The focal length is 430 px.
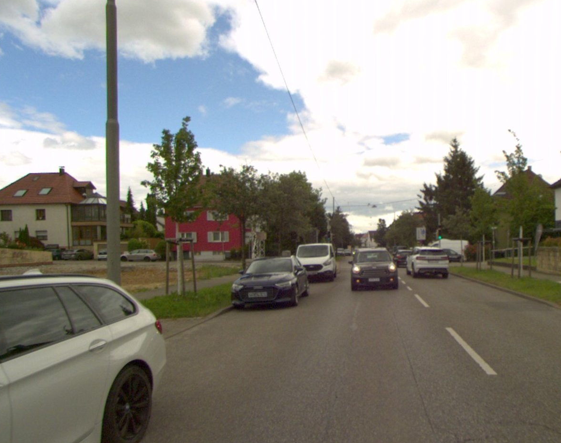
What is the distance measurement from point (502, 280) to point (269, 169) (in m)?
15.1

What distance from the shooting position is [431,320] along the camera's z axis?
9.12 meters

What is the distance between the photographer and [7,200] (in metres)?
66.8

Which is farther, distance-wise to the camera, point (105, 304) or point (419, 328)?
point (419, 328)

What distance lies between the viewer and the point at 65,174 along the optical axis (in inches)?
2744

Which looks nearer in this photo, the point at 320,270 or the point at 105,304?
the point at 105,304

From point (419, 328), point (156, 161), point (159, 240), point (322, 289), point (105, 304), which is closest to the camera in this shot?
point (105, 304)

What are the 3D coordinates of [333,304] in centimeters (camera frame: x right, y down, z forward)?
(169, 251, 1284)

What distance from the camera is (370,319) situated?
962cm

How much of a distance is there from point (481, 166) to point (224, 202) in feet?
138

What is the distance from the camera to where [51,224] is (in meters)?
65.6

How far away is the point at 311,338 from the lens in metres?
8.08

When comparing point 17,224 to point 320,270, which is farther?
point 17,224

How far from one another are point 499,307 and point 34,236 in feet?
213

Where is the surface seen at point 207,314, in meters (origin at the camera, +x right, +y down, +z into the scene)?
(-1.72, 2.43, 11.65)

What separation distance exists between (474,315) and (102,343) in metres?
8.49

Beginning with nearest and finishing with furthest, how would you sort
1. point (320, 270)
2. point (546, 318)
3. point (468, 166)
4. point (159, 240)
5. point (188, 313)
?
point (546, 318) < point (188, 313) < point (320, 270) < point (468, 166) < point (159, 240)

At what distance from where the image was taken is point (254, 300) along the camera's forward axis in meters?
11.8

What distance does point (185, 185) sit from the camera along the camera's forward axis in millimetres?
13255

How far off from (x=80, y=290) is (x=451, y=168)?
46650 mm

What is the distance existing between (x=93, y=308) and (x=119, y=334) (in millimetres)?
303

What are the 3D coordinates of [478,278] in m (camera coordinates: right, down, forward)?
(9.59, 2.70, 19.24)

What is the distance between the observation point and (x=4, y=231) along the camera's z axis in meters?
67.0
